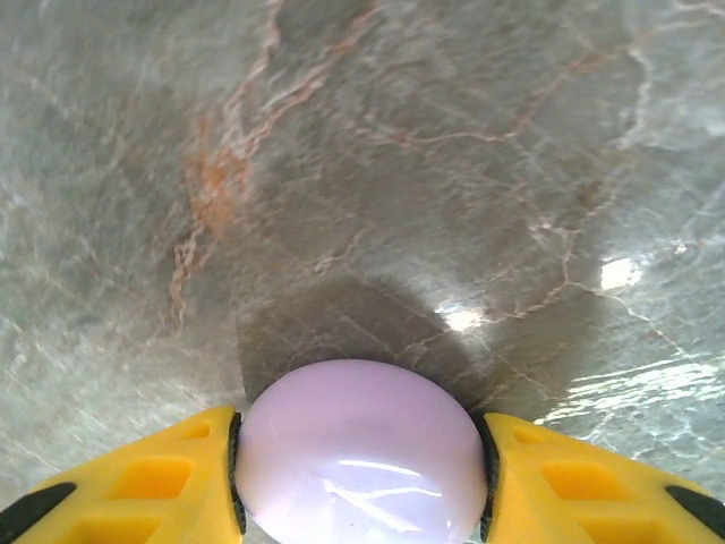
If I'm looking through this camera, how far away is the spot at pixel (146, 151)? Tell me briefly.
From the viewpoint of this photo, the spot at pixel (146, 151) is 2.8 in away.
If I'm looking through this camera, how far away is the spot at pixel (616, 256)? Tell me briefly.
From the viewpoint of this photo, the spot at pixel (616, 256) is 2.7 in away.
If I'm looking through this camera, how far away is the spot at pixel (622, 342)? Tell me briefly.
From the viewpoint of this photo, the spot at pixel (622, 342) is 3.0 in away.
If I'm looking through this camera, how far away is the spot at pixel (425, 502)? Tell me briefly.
From the viewpoint of this photo, the spot at pixel (425, 502) is 3.1 in away.
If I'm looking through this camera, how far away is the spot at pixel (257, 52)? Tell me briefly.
From the viewpoint of this photo, the spot at pixel (257, 52) is 2.4 in away.
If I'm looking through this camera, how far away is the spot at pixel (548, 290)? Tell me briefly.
From the viewpoint of this photo, the spot at pixel (548, 290) is 2.9 in away.
